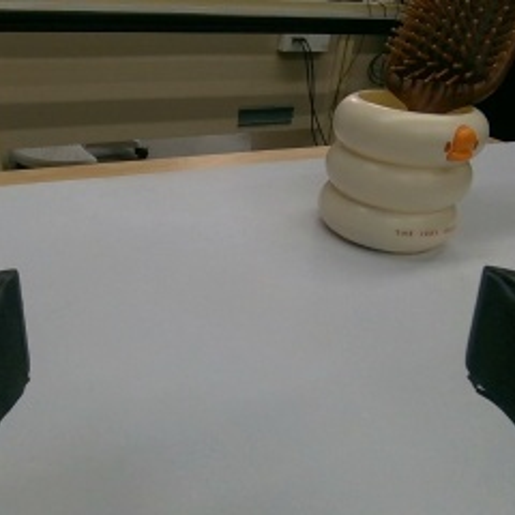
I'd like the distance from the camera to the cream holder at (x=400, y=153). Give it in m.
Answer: 0.296m
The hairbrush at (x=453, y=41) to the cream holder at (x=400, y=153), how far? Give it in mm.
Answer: 89mm
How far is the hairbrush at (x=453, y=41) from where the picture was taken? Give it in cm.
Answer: 30.8cm
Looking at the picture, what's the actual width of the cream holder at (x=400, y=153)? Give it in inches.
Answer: 3.8in
